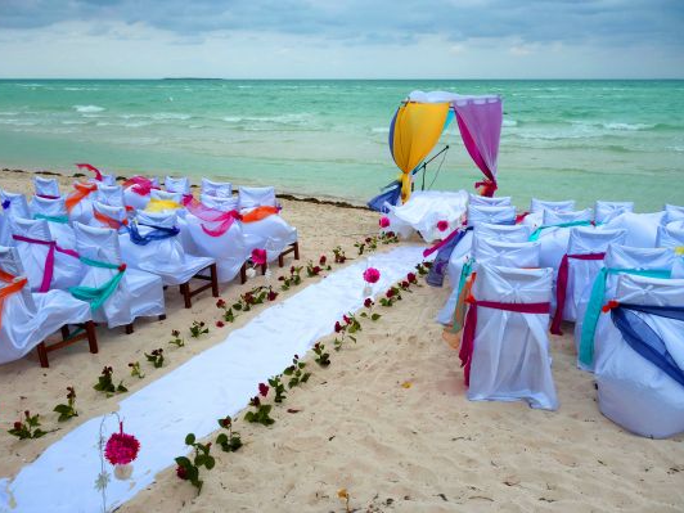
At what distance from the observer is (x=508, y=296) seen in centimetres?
349

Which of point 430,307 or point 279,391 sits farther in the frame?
point 430,307

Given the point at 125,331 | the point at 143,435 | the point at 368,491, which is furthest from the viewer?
the point at 125,331

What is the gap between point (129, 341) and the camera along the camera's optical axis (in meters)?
4.75

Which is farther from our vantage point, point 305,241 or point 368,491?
point 305,241

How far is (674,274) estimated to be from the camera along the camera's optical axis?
4.37 meters

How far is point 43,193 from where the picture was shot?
7422mm

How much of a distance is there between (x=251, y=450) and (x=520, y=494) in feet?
5.20

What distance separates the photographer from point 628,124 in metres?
22.8

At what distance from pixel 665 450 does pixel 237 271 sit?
4.38 m

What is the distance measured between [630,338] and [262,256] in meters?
3.59

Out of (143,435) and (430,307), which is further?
(430,307)

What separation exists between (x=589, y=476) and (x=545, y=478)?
0.26 metres

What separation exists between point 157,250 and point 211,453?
2.66 metres

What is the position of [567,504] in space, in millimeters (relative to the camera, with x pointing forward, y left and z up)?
(2772, -1203, -1322)

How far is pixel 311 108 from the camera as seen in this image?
33006 mm

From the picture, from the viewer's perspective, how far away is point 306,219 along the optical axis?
947 centimetres

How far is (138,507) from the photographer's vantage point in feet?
9.30

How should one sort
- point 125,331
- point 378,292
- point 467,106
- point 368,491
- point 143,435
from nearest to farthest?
point 368,491 < point 143,435 < point 125,331 < point 378,292 < point 467,106

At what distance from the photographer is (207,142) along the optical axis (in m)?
20.7

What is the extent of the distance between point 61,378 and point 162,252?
1.58 meters

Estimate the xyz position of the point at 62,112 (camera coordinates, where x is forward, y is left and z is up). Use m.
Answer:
(32.68, 17.26, 8.90)

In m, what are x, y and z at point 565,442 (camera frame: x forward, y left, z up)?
(3.30, -1.41, -1.18)
